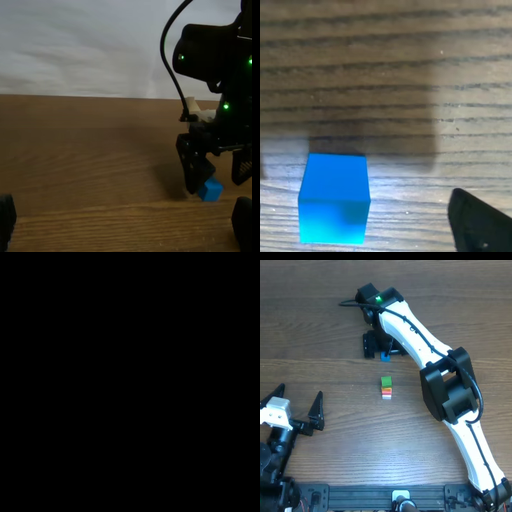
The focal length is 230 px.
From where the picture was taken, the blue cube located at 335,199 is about eight centimetres away.
